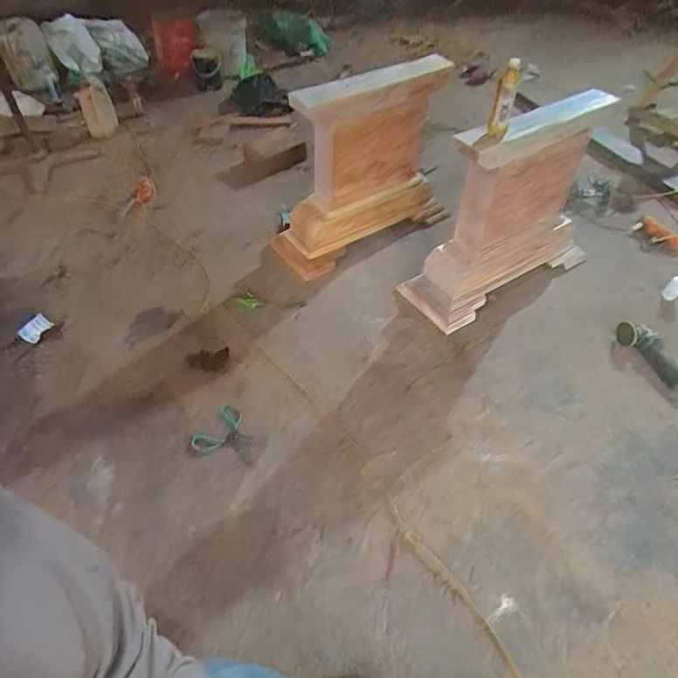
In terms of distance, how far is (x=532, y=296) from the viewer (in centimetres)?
194.5

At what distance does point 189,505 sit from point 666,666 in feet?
3.949

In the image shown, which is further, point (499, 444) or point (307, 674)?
point (499, 444)

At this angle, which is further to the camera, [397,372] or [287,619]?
[397,372]

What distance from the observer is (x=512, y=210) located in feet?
5.880

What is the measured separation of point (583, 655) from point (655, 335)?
109.7 centimetres

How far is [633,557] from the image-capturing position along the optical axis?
1289 millimetres

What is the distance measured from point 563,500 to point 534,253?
937 mm

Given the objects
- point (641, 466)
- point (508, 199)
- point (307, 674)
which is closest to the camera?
point (307, 674)

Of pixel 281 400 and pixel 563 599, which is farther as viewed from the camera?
pixel 281 400

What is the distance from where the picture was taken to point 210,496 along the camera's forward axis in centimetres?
138.9

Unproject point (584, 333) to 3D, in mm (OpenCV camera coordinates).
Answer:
(875, -20, 1801)

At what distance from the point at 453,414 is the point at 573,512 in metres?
0.417

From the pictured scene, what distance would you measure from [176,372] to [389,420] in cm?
70.2

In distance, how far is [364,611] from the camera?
3.945ft

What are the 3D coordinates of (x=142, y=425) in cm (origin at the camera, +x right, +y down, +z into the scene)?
(-58.9, 25.8, 151.4)

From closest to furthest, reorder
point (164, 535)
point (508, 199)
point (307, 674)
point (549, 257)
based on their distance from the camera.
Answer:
point (307, 674) → point (164, 535) → point (508, 199) → point (549, 257)

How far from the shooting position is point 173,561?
4.223ft

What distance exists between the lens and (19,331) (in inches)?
66.56

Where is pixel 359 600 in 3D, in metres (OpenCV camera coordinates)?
(0.050, 0.633, 1.219)

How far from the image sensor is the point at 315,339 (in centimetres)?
172.7

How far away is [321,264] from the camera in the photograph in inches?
76.89

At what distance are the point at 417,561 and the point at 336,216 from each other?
4.157 ft
